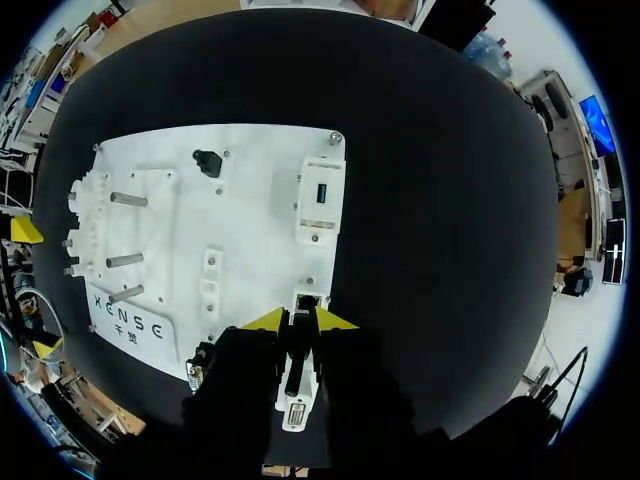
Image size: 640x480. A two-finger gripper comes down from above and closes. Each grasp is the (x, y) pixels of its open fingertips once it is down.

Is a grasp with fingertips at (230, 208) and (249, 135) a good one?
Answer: No

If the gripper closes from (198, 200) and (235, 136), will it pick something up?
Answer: Yes

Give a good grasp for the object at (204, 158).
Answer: [[191, 166], [245, 170]]

